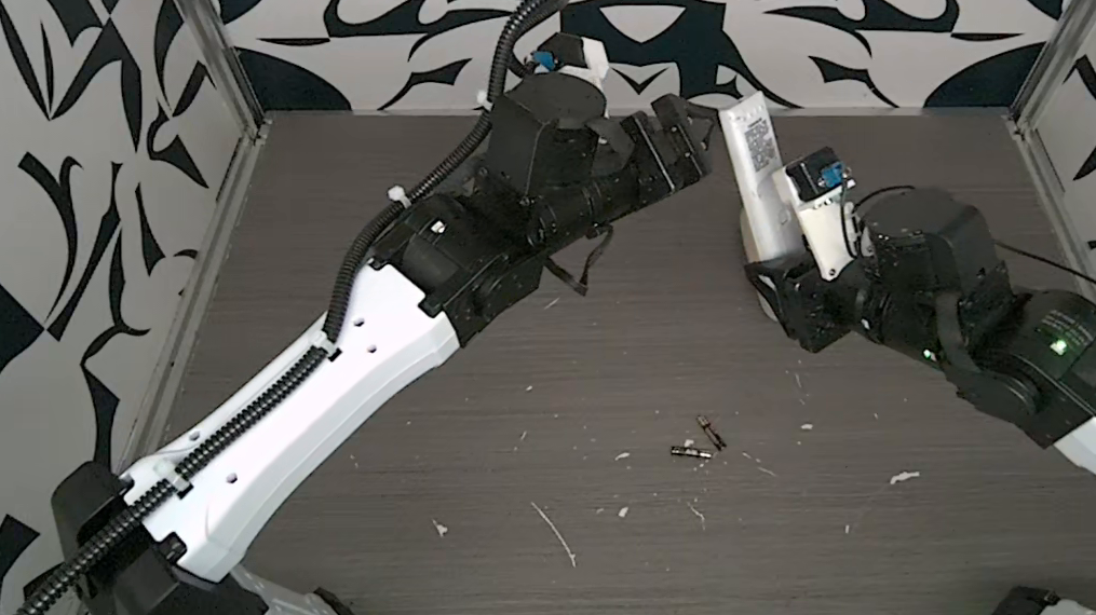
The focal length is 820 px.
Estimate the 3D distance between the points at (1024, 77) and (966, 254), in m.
0.869
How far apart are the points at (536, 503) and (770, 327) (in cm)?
34.6
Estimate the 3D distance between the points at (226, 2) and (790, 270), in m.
0.895
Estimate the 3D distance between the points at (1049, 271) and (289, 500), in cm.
52.2
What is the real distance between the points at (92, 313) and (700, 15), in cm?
83.8
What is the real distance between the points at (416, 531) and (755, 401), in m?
0.397
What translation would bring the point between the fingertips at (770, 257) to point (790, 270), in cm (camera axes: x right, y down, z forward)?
-0.3, 0.3, -9.1
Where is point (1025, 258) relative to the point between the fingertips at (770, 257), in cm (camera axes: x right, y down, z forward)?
16.2, -0.8, -11.8
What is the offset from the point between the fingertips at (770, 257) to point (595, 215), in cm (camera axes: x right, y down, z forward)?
-15.1, -4.0, -14.3
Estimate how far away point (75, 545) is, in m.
0.412
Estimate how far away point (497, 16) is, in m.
1.135
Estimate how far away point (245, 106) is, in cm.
123.2
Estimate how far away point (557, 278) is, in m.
0.571
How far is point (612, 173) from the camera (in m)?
0.586
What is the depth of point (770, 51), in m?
1.198
